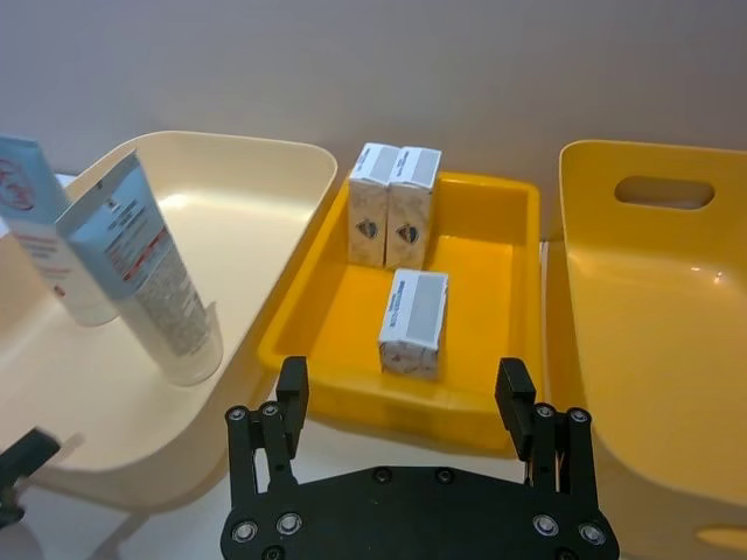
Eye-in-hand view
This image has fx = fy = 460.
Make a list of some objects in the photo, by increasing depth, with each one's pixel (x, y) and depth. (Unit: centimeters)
- blue and white tube: [118, 230]; 26.8 cm
- small white box: [414, 314]; 27.5 cm
- blue and white tube: [32, 198]; 32.5 cm
- small white box: [411, 182]; 37.1 cm
- small white box: [369, 177]; 38.0 cm
- yellow plastic bin: [647, 293]; 42.2 cm
- yellow plastic bin: [484, 236]; 46.8 cm
- cream plastic bin: [237, 210]; 52.6 cm

